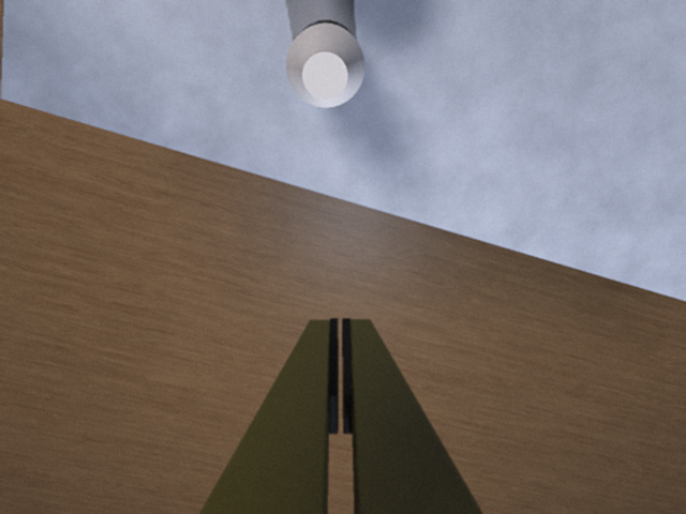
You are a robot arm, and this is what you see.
Depth reading at the spot at (92,456)? Answer in metres.
I'd estimate 1.57 m.
I'd like to know the distance between the spot at (349,6) and the bottle seen at (325,64). Answer in metres.
I'd say 0.18 m.
Which has more distance from the camera: the bottle seen at (325,64) or the spot at (585,440)?
I think the spot at (585,440).
